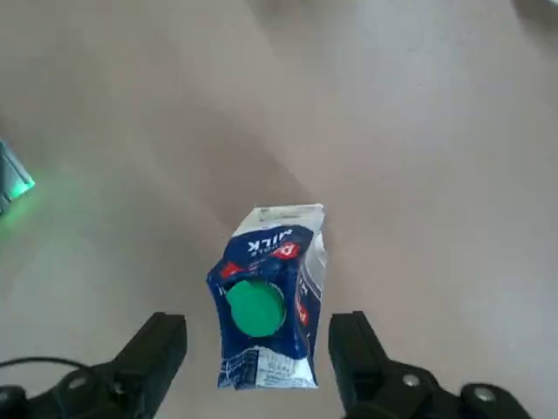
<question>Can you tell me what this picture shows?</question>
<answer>A blue and white package with a round green cap lies on a plain pale surface, with black gripper fingers reaching in from the bottom edge.</answer>
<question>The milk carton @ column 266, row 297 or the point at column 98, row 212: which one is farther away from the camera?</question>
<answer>the point at column 98, row 212</answer>
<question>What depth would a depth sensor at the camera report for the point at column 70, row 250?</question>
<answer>around 421 mm</answer>
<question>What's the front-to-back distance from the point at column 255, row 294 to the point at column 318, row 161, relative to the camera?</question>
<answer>around 155 mm</answer>
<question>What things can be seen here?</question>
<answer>A blue and white package with a green cap, two black gripper fingers, a dark cable, and part of an object with a green glow.</answer>
